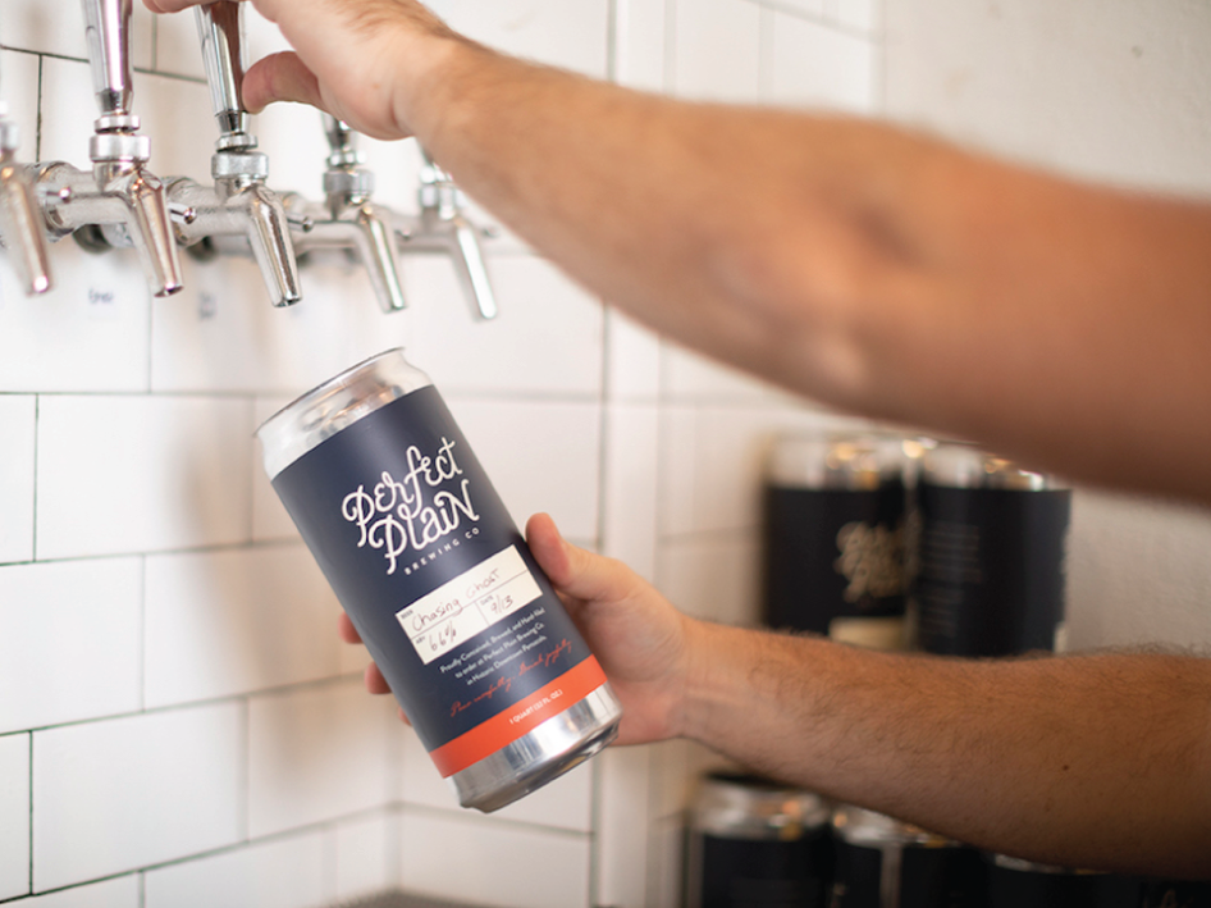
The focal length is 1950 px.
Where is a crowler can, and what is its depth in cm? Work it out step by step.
Location: (437, 582)
Edges: (327, 383), (552, 779)
Apparent span = sqrt((552 - 327)**2 + (779 - 383)**2) = 455 px
True span ~ 18.8 cm
Depth = focal length * true span / apparent span = 1950 * 18.8 / 455 = 80.6 cm
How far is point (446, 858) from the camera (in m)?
1.149
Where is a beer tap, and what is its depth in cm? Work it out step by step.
Location: (234, 168)
Edges: (210, 5), (277, 306)
Apparent span = sqrt((277 - 210)**2 + (306 - 5)**2) = 308 px
True span ~ 13.3 cm
Depth = focal length * true span / apparent span = 1950 * 13.3 / 308 = 84.2 cm
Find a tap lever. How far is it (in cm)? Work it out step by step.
Location: (225, 69)
Edges: (215, 1), (236, 147)
Apparent span = sqrt((236 - 215)**2 + (147 - 1)**2) = 148 px
True span ~ 6.5 cm
Depth = focal length * true span / apparent span = 1950 * 6.5 / 148 = 85.6 cm
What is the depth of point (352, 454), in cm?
80.0
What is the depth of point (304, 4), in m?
0.798
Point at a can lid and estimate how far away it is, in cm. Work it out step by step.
Location: (336, 407)
Edges: (261, 452), (410, 363)
Apparent span = sqrt((410 - 261)**2 + (452 - 363)**2) = 174 px
True span ~ 7.1 cm
Depth = focal length * true span / apparent span = 1950 * 7.1 / 174 = 79.6 cm
